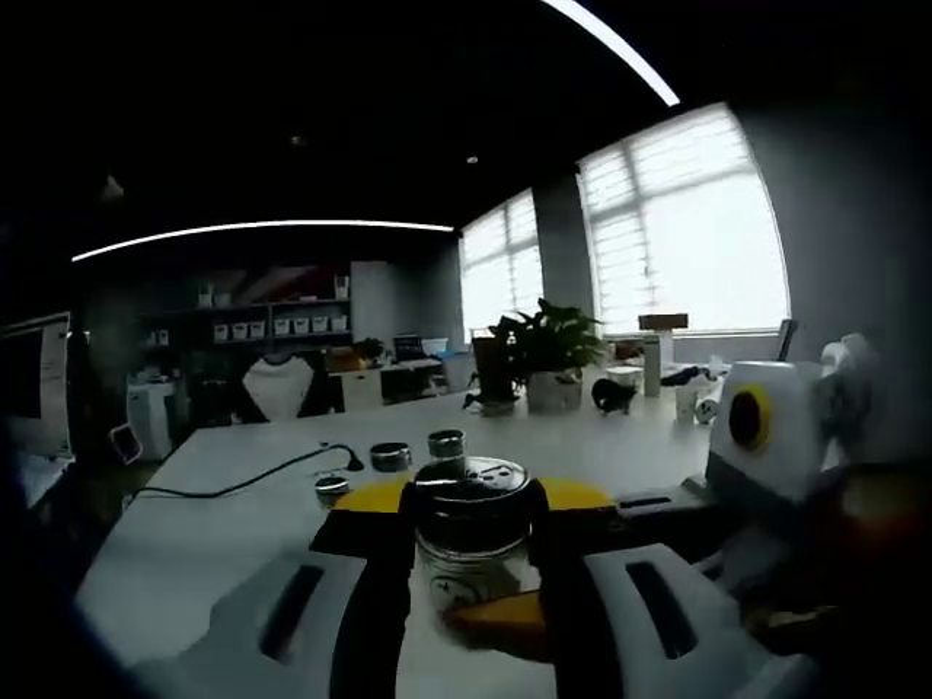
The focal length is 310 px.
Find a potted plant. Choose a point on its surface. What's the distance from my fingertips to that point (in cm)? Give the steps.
Where the fingertips would meet: pixel (469, 464), depth ≈ 12.4 cm
Potted plant: pixel (548, 345), depth ≈ 94.0 cm
Ahead = object depth − fingertip depth = 94.0 − 12.4 = 81.6 cm
Right of the fingertips ≈ 23.0 cm
Down from the fingertips ≈ -5.3 cm
Total distance = √(ahead² + right² + down²) = √(81.6² + 23.0² + (-5.3)²) = 84.9 cm
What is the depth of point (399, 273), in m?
5.36
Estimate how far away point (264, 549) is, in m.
0.27
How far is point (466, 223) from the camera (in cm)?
421.9
